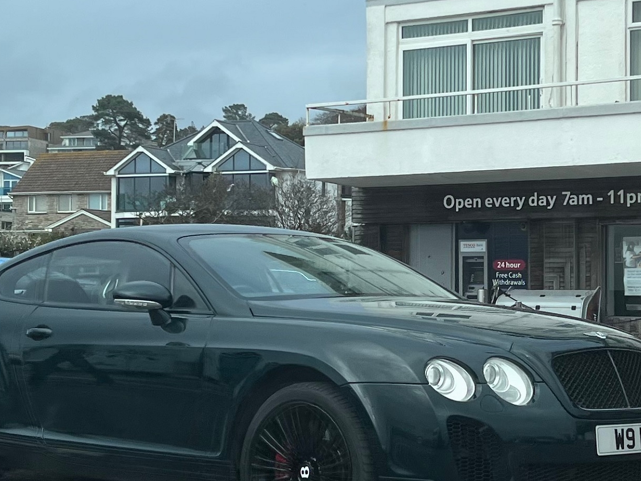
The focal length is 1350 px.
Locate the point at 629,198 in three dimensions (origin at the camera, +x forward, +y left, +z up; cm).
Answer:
(2301, -531, 72)

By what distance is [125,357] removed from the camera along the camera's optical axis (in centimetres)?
670

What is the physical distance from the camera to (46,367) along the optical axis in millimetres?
7087

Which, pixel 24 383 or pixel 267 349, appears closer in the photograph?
pixel 267 349

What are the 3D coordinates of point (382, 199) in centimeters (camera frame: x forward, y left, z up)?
(2592, -119, 79)

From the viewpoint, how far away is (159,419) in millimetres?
6493

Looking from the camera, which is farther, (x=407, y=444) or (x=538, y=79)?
(x=538, y=79)

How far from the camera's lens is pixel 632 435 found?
5760 mm

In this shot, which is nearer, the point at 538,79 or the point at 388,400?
the point at 388,400

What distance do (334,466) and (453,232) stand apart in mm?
19705

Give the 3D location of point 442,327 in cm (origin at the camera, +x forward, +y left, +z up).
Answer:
(581, -53, -37)

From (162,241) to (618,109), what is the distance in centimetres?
1574

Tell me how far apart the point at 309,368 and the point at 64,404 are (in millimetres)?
1669

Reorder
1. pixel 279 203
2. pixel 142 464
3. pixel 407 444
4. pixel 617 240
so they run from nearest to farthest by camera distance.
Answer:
pixel 407 444 → pixel 142 464 → pixel 617 240 → pixel 279 203

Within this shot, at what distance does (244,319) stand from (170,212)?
199 ft

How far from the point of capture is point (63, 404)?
22.9 ft

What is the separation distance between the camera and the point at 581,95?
2358 cm

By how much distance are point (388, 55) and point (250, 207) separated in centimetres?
3667

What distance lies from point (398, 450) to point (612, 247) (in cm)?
1884

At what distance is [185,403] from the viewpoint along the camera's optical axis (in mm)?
6378

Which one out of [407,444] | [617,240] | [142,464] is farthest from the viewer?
[617,240]

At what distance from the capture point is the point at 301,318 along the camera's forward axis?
616 centimetres

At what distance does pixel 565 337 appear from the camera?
5.81m
